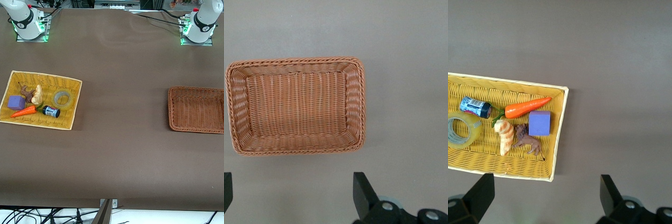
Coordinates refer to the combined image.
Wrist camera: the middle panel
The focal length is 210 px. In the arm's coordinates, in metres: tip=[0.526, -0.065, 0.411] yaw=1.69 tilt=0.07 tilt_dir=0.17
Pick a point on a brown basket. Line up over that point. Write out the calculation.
Brown basket: at (294, 61)
Spot straight below the gripper: (302, 97)
Error right in the picture: about -0.016 m
Error up in the picture: about 0.098 m
Picture right, in the arm's axes = (cos(yaw), sin(yaw)) = (cos(1.69), sin(1.69)) = (-0.119, 0.993)
Picture up, in the arm's axes = (-sin(yaw), cos(yaw)) = (-0.993, -0.119)
Move = error right * picture right + error up * picture up = -0.016 * (-0.119, 0.993) + 0.098 * (-0.993, -0.119) = (-0.095, -0.028) m
Target = tip + move = (0.526, -0.065) + (-0.095, -0.028) = (0.431, -0.093) m
Distance to move = sqrt((-0.095)^2 + (-0.028)^2) = 0.099 m
Already lined up (within 0.02 m)? 0.099 >= 0.02, so no
